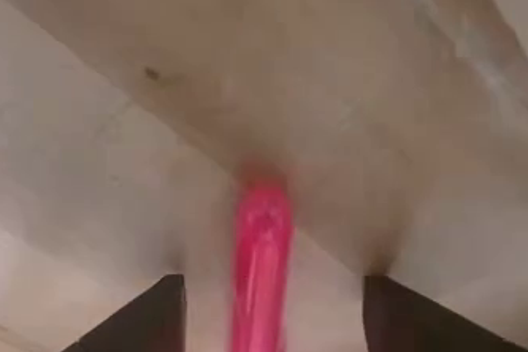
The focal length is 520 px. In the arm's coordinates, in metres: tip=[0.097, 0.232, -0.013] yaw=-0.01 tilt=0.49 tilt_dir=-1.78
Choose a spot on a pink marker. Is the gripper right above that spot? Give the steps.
Pink marker: pixel (259, 302)
Spot straight below the gripper: (281, 296)
Gap right in the image ≈ -0.004 m
Gap up in the image ≈ 0.007 m
Image right, in the arm's axes = (cos(yaw), sin(yaw)) = (cos(-0.01), sin(-0.01)) = (1.000, -0.010)
Image up, in the arm's axes = (-sin(yaw), cos(yaw)) = (0.010, 1.000)
Move = gap right * image right + gap up * image up = -0.004 * (1.000, -0.010) + 0.007 * (0.010, 1.000) = (-0.004, 0.007) m
Goal = tip + move = (0.097, 0.232) + (-0.004, 0.007) = (0.093, 0.239) m
Distance to move = sqrt((-0.004)^2 + 0.007^2) = 0.008 m
Lined up (within 0.02 m)? 0.008 < 0.02, so yes
